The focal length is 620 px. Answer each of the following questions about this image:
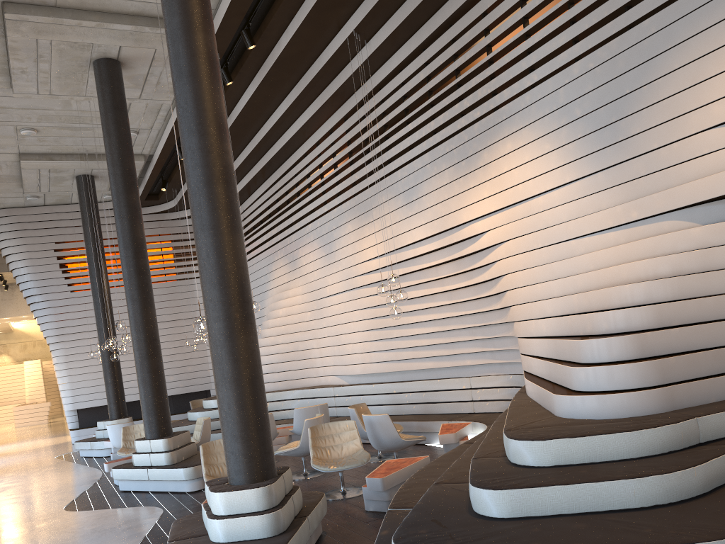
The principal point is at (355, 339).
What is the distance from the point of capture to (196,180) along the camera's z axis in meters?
4.68

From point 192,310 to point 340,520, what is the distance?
11955 mm

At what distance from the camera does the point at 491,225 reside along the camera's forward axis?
23.4 feet

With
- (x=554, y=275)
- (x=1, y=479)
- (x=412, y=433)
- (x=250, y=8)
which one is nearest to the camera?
(x=554, y=275)

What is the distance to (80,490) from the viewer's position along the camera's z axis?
30.9 ft

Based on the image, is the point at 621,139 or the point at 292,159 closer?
the point at 621,139

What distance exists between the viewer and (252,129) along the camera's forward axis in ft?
37.7

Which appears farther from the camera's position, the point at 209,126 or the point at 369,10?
the point at 369,10

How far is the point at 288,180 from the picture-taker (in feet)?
41.4

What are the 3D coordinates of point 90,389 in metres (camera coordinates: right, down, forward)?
(-6.94, 1.32, 16.35)

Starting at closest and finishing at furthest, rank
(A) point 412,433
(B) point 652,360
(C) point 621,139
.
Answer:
(B) point 652,360, (C) point 621,139, (A) point 412,433

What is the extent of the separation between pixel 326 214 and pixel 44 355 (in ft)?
94.8

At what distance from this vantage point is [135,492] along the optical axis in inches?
342

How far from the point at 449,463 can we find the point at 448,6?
519 cm

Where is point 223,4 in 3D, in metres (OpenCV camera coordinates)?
(-1.65, -4.19, 7.81)

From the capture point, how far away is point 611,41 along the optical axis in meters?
5.41

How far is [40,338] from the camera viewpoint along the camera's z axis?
34.3m

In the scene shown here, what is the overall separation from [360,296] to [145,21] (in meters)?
4.90

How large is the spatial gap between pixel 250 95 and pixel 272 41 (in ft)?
4.59

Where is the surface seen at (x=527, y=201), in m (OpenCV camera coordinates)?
(1.81, -1.45, 6.58)

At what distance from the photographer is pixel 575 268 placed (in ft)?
19.4

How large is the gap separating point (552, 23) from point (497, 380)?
4520 millimetres

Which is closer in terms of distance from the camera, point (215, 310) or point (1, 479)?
point (215, 310)
